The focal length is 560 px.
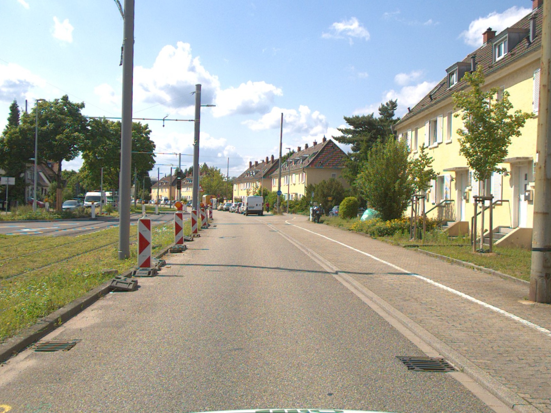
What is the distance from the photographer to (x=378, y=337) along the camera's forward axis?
649 cm

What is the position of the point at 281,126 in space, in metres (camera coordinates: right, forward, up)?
(0.69, 67.02, 9.22)

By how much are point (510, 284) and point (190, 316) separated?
651 cm

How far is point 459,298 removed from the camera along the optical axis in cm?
902

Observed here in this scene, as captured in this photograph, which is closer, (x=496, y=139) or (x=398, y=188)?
(x=496, y=139)

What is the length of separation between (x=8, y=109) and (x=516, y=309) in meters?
63.4

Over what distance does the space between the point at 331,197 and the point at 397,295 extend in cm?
5697

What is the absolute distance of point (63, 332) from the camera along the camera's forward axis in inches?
261

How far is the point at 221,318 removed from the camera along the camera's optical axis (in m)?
7.28

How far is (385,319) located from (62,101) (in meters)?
47.5

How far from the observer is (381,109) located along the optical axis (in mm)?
76028

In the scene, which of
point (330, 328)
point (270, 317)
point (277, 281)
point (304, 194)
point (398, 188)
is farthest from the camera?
point (304, 194)

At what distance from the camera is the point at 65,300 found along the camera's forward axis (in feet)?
26.5

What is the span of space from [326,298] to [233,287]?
1.75 m

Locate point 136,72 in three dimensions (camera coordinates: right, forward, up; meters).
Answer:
(-2.94, 11.78, 2.72)

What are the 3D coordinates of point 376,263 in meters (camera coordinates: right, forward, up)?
(2.62, 14.40, -1.40)

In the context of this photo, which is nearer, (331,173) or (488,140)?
(488,140)

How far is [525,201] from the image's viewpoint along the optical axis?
64.7 feet

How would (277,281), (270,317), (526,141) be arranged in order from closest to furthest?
1. (270,317)
2. (277,281)
3. (526,141)

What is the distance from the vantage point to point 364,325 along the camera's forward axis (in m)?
7.13

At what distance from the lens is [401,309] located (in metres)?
8.11

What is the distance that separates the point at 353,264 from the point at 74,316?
7914mm

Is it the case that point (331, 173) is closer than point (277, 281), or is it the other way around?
point (277, 281)
